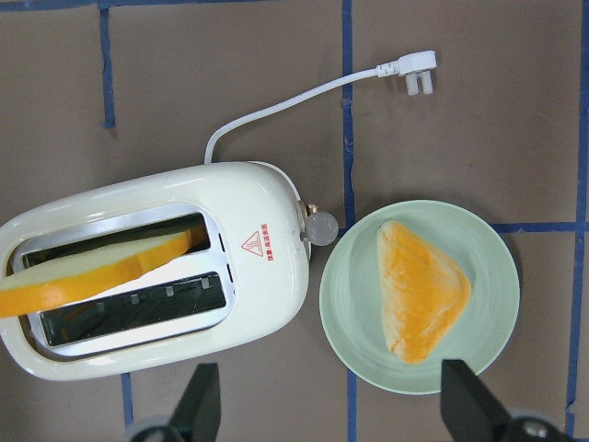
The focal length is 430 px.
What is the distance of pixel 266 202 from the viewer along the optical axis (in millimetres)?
285

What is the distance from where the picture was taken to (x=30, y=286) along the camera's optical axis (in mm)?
224

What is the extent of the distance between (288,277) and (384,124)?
21.6 centimetres

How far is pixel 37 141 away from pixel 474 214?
458mm

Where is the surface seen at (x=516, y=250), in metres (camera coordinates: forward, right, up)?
(0.442, 0.228, -0.031)

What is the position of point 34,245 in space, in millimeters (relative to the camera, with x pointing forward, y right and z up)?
(293, -180, -17)

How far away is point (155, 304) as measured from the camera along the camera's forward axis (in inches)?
13.26

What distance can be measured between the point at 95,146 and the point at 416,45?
1.119 feet

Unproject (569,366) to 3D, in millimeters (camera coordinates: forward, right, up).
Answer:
(453, 291, -154)

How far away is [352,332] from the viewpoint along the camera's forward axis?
0.45 m

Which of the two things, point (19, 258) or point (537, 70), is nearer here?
point (19, 258)

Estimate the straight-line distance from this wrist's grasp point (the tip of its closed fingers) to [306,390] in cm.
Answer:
32.8

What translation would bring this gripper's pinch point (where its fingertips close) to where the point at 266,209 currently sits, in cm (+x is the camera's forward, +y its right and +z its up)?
(12.5, -3.2, 6.5)

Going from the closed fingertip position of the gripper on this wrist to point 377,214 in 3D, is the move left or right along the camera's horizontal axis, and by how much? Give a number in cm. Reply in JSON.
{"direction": "right", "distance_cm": 6.8}

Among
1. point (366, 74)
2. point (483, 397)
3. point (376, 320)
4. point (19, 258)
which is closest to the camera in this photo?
point (483, 397)

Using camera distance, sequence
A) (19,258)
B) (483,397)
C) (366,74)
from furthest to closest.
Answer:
(366,74)
(19,258)
(483,397)

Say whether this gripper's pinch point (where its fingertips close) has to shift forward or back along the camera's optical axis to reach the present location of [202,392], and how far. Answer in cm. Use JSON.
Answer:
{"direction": "back", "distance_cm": 3.5}

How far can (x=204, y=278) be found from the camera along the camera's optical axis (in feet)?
1.16

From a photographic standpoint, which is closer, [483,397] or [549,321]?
[483,397]

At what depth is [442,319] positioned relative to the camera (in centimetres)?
41.4

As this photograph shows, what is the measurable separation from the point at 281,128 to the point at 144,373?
30.1cm

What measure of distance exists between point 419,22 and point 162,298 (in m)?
0.35

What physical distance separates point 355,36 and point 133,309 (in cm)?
32.6

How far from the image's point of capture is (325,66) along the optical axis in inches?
16.84

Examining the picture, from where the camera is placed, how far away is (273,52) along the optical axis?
428 mm

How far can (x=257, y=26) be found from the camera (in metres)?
0.43

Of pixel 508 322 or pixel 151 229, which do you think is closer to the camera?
pixel 151 229
